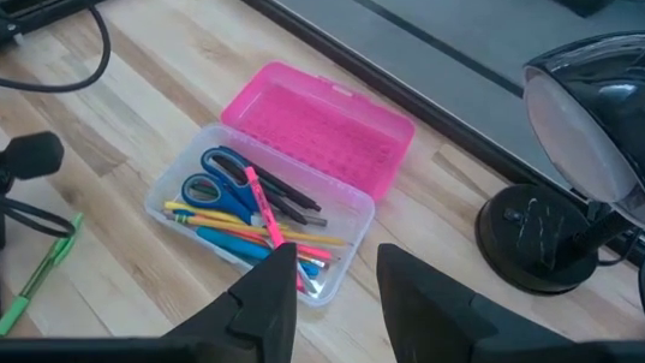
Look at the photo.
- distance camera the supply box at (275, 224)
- 40.2 centimeters
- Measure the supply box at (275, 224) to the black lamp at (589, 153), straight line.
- 27.1 centimeters
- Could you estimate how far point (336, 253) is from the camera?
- 41.6 centimeters
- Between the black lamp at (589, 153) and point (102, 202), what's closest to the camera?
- The black lamp at (589, 153)
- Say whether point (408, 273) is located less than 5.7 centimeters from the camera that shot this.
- No
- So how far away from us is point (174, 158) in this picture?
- 46.2 centimeters
